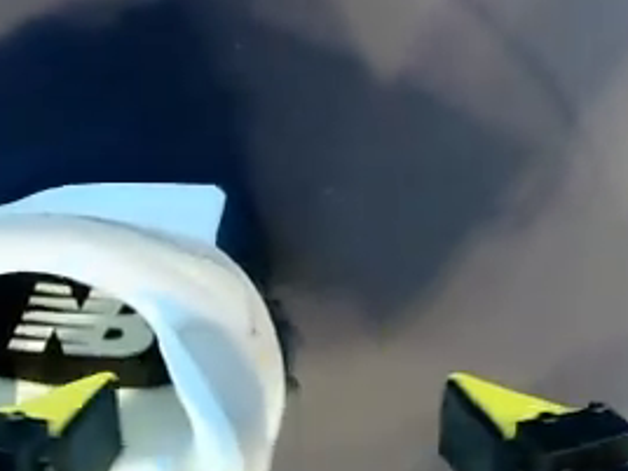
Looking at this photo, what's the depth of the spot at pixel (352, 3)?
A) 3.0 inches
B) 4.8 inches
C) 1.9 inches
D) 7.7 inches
D
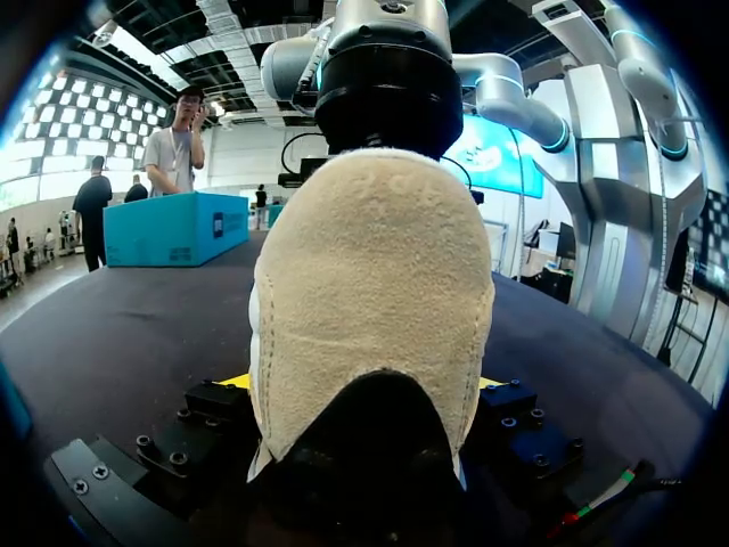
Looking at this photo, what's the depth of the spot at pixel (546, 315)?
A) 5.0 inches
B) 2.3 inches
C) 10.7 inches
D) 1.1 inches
C
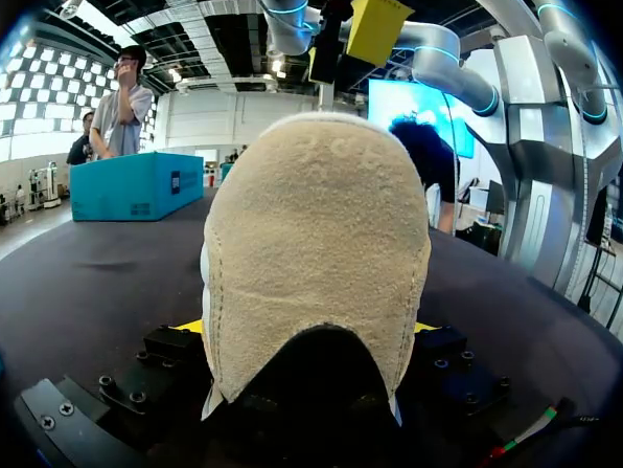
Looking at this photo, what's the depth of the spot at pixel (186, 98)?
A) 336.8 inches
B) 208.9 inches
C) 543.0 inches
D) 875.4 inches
B
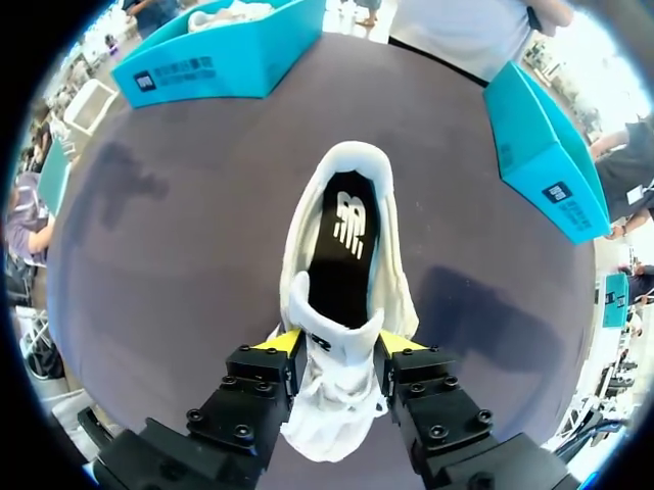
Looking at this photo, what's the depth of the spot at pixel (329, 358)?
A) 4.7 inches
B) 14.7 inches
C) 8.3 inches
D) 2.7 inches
A
